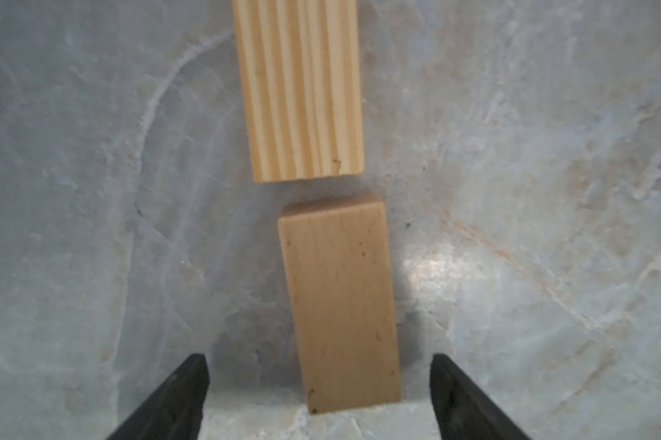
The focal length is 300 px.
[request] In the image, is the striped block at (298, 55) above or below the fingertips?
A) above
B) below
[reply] A) above
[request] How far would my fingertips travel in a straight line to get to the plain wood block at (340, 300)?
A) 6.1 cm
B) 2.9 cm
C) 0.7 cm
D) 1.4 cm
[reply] B) 2.9 cm
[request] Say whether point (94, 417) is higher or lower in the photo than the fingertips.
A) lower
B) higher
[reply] A) lower
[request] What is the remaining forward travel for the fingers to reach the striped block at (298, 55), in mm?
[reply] 13 mm.
